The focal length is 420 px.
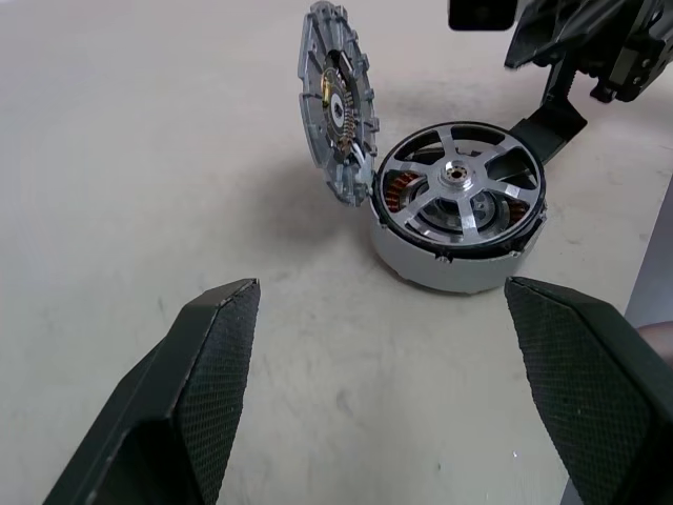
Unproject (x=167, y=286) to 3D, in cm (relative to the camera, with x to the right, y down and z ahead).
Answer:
(-8.3, 1.4, 20.4)

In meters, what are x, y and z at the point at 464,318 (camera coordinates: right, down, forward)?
(0.057, 0.027, 0.188)

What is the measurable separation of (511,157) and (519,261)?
0.055 meters

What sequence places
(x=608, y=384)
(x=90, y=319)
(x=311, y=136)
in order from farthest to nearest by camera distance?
1. (x=90, y=319)
2. (x=311, y=136)
3. (x=608, y=384)

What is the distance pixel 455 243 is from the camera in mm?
181

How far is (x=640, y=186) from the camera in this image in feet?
0.797

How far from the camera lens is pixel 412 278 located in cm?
19.7

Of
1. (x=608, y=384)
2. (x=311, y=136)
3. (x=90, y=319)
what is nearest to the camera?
(x=608, y=384)

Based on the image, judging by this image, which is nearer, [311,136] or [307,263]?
[311,136]

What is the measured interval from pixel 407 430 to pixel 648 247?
0.162m

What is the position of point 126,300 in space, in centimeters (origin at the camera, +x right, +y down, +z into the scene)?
(-10.1, 2.0, 19.9)

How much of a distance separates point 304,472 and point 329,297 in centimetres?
7.7

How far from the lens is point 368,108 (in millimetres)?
194

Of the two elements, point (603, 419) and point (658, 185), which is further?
point (658, 185)

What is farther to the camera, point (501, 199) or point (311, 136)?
point (501, 199)

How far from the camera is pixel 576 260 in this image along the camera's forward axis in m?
0.208

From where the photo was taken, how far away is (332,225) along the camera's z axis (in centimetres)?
22.8

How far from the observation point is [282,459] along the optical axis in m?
0.150

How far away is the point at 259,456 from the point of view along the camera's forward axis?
151mm

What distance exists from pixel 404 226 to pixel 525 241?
5.3 cm

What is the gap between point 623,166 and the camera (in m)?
0.255

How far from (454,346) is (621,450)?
0.117 m

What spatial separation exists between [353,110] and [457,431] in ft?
0.459
